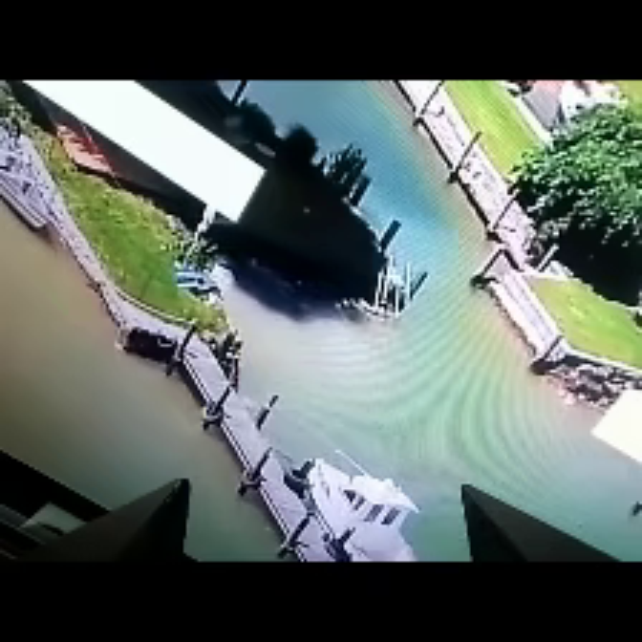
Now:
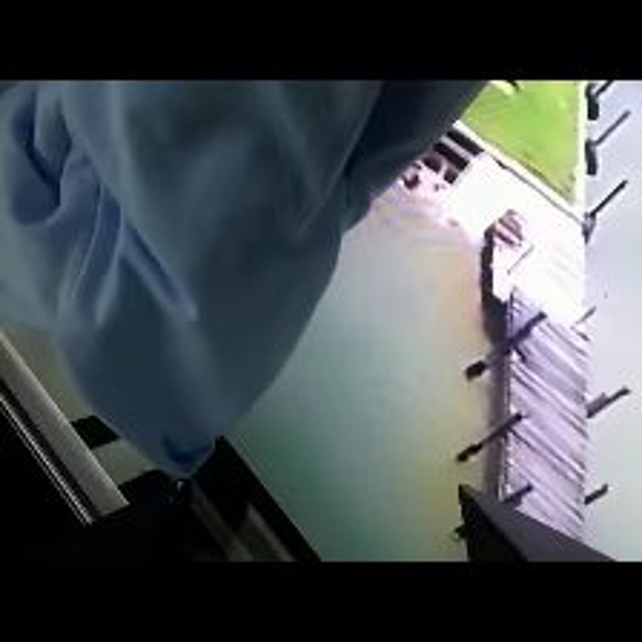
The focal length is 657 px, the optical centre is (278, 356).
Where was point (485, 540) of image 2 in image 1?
on the gripper
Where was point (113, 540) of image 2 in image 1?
on the gripper
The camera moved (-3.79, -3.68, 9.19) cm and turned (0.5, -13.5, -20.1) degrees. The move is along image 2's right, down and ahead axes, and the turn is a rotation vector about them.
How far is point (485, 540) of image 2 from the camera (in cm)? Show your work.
Same point in image 1: it moves with the camera, so can't triangulate
Depth: about 16.9 cm
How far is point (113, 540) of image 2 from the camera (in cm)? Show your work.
Same point in image 1: it moves with the camera, so can't triangulate
Depth: about 14.5 cm
